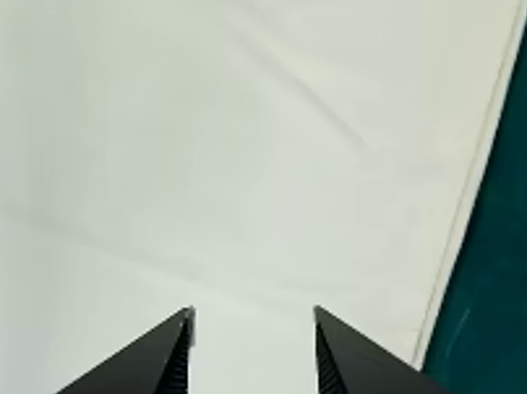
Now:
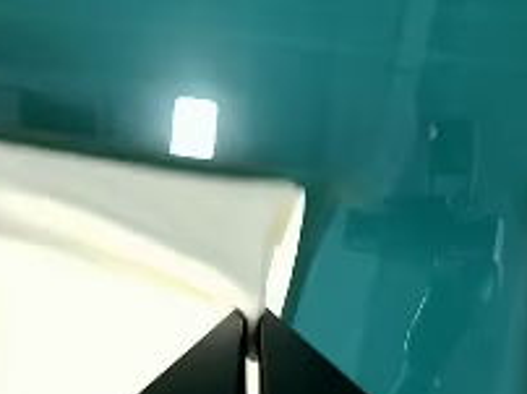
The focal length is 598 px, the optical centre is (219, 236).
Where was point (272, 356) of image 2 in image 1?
on the gripper
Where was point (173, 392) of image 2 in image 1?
on the gripper
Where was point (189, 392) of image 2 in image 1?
on the gripper
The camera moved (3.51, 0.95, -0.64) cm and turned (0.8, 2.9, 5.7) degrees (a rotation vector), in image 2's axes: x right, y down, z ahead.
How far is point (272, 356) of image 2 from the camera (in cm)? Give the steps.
In image 1: it moves with the camera, so can't triangulate
Depth by eye ~ 13.4 cm
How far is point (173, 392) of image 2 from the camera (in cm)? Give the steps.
In image 1: it moves with the camera, so can't triangulate
Depth by eye ~ 11.4 cm
